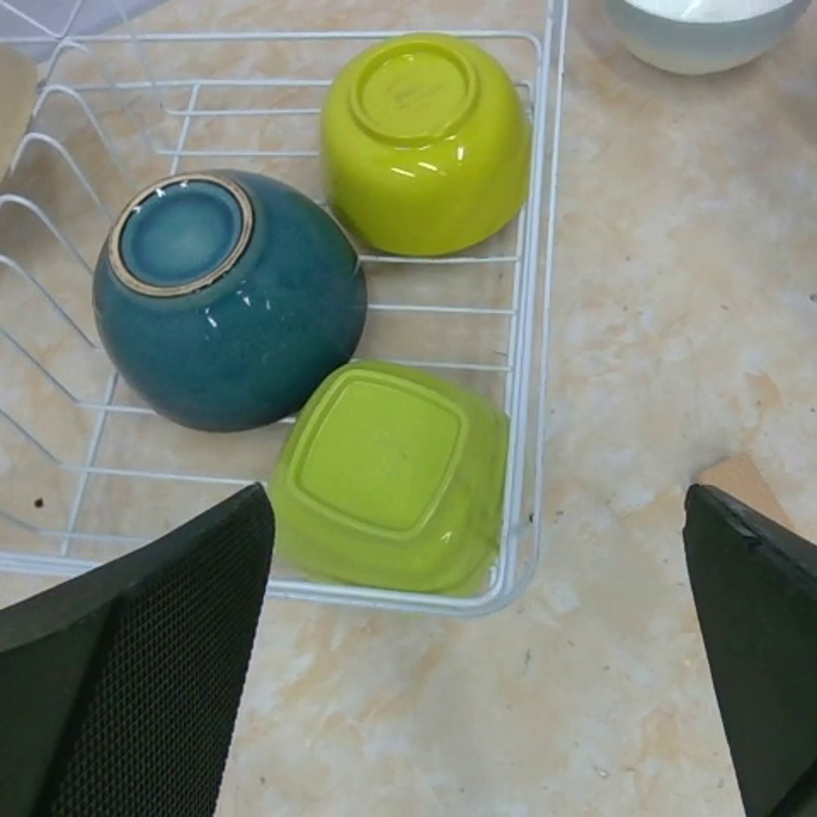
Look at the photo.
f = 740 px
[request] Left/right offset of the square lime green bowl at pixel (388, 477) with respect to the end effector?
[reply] Left by 3.3 cm.
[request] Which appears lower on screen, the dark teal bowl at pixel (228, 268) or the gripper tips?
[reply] The gripper tips.
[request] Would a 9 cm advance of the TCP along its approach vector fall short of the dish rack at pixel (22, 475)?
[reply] Yes.
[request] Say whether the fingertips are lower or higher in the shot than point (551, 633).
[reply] Higher.
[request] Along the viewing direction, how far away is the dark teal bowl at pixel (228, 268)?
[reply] 28.7 cm.
